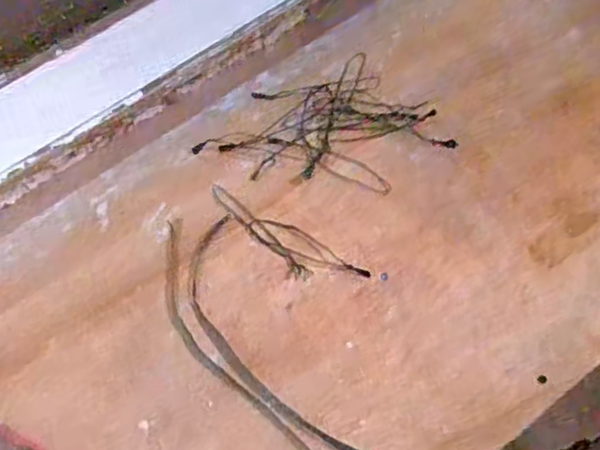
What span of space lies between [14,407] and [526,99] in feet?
1.950

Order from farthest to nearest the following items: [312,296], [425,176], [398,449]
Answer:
[425,176] → [312,296] → [398,449]

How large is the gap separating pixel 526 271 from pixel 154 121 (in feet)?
1.308

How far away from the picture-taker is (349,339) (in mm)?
575

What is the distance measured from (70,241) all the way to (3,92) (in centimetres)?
17.8

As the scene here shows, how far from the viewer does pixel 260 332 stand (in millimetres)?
578

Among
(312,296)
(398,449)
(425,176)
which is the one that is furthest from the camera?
(425,176)

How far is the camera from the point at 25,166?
2.012 ft

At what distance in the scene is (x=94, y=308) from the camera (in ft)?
1.929

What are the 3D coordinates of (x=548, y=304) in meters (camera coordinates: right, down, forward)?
(0.216, 0.071, 0.591)

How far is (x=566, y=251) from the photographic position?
61.9 centimetres

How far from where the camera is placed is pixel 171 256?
2.003 feet

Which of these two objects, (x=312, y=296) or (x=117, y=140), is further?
(x=117, y=140)

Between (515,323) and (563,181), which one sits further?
(563,181)

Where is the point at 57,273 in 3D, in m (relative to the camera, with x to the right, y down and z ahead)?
(-0.229, 0.046, 0.603)

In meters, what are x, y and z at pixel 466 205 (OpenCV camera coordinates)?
(0.158, -0.017, 0.646)

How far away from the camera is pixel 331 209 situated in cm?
64.3

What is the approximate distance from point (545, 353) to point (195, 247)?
1.059 ft

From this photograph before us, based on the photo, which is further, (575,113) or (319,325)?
(575,113)

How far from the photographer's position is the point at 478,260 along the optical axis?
0.615 m

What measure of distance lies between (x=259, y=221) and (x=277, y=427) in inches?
7.86

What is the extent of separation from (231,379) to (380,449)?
13.6 cm

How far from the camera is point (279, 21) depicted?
727 millimetres
